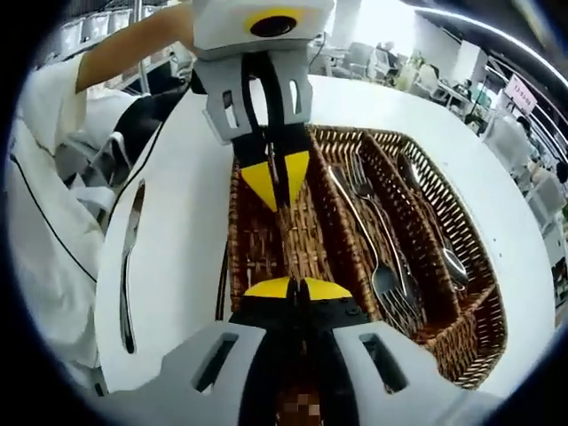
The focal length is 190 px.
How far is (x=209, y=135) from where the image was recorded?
0.279 meters

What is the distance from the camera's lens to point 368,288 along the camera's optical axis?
10.7cm

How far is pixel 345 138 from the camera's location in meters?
0.237

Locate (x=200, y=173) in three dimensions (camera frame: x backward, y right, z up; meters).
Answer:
(-0.223, -0.124, 0.031)

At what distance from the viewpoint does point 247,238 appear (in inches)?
6.52

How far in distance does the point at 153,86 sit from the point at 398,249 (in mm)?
3050

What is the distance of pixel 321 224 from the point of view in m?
0.181

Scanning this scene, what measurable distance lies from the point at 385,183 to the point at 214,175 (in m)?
0.210

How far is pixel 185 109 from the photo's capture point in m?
0.346

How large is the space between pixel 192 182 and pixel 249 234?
0.111m

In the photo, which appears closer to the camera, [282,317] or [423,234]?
[282,317]

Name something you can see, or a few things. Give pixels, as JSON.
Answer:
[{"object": "knife", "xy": [129, 262]}, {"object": "tray", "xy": [486, 271]}]

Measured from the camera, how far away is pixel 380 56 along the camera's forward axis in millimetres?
2618

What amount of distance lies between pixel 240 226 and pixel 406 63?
4356mm

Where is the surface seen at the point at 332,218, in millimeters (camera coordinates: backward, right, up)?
(-158, 32, -19)

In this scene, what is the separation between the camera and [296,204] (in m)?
0.198

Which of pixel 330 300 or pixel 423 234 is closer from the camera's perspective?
pixel 330 300

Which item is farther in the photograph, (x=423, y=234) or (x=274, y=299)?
(x=423, y=234)
